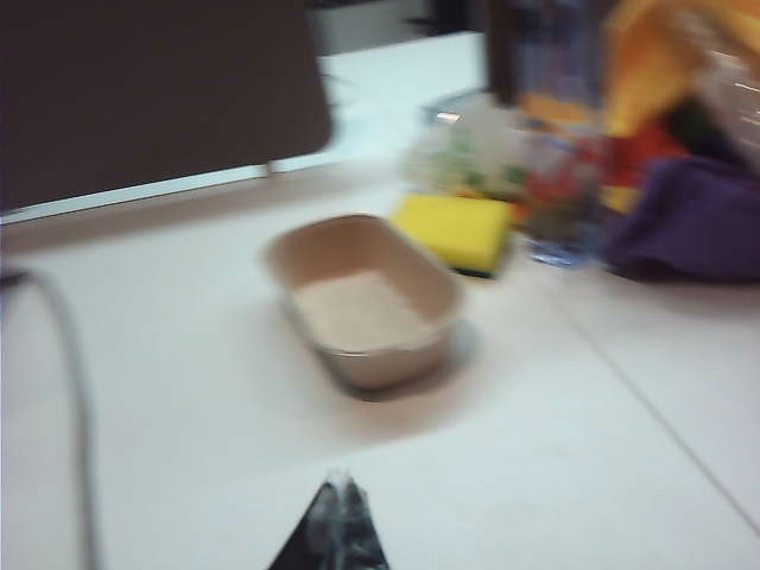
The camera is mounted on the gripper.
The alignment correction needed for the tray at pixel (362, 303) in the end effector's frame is 17mm to the left and 162mm down.
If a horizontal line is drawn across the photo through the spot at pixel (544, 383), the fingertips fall below it.
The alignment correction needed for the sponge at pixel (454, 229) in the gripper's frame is 59mm to the right and 118mm down.
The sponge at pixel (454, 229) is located 375mm from the end effector's fingertips.
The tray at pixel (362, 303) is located 344mm from the end effector's fingertips.
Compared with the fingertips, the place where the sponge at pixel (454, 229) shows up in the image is higher.
